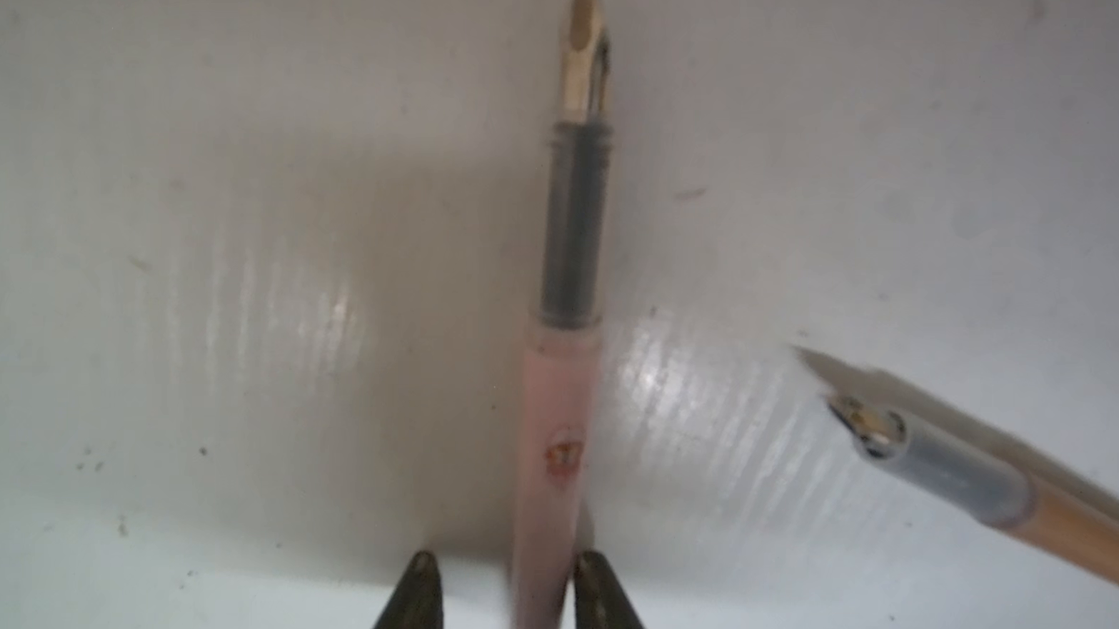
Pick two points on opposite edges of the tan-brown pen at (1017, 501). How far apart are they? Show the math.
True size ≈ 1.1 cm
Edges: (1002, 531), (1031, 474)
Apparent size = √((1031 - 1002)² + (531 - 474)²) = 64 px
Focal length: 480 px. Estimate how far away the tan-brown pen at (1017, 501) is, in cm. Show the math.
Distance from the camera = focal length · true size / apparent size = 480 · 1.1 / 64 = 8.2 cm
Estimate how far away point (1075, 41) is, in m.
0.062
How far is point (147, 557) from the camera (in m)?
0.093
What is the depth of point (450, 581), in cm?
10.0
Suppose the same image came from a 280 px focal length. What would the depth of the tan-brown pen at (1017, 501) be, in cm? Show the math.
Distance from the camera = focal length · true size / apparent size = 280 · 1.1 / 64 = 4.8 cm
